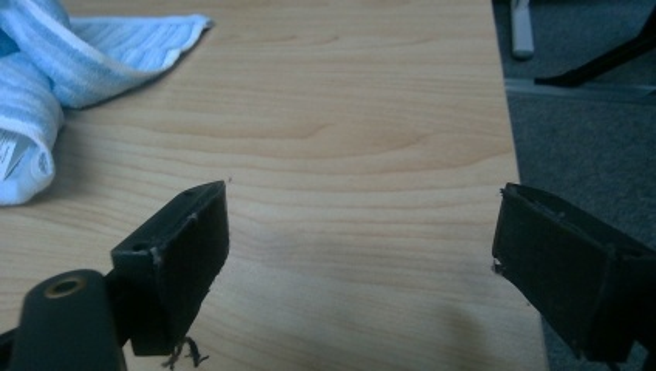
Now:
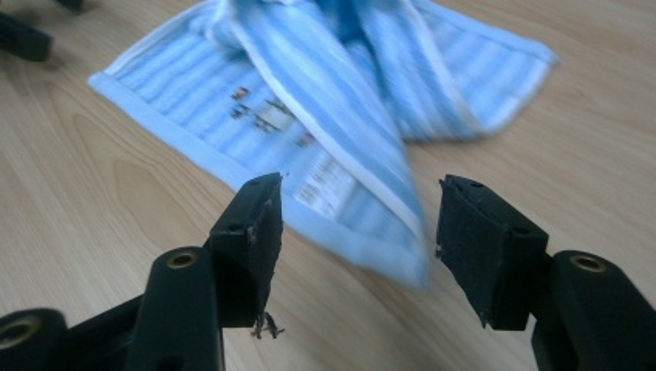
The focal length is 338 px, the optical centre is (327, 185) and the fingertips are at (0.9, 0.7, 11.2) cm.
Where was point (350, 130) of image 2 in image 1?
out of view
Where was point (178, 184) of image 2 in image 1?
out of view
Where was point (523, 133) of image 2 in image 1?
[188, 70]
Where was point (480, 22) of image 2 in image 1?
[152, 18]
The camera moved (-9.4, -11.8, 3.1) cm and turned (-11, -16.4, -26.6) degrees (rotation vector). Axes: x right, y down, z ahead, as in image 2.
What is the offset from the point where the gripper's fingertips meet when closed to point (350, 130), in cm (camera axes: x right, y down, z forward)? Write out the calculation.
Same point in image 1: out of view, so can't triangulate
Depth by eye ≈ 18.0 cm
Right of the camera = (x - centre x) × depth / focal length = (350 - 327) × 18.0 / 338 = 1.2 cm
Down from the camera = (y - centre y) × depth / focal length = (130 - 185) × 18.0 / 338 = -2.9 cm
From the fingertips = (right, down, depth) - fingertips = (1.2, -2.9, 18.0) - (0.9, 0.7, 11.2) = (0.3, -3.6, 6.8) cm
Would closing now pinch that exact spot? no
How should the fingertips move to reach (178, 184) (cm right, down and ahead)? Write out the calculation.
Same point in image 1: out of view, so can't triangulate
Depth by eye ≈ 19.3 cm
Right of the camera = (x - centre x) × depth / focal length = (178 - 327) × 19.3 / 338 = -8.5 cm
Down from the camera = (y - centre y) × depth / focal length = (184 - 185) × 19.3 / 338 = -0.1 cm
From the fingertips = (right, down, depth) - fingertips = (-8.5, -0.1, 19.3) - (0.9, 0.7, 11.2) = (-9.4, -0.8, 8.1) cm
Would closing now pinch that exact spot? no
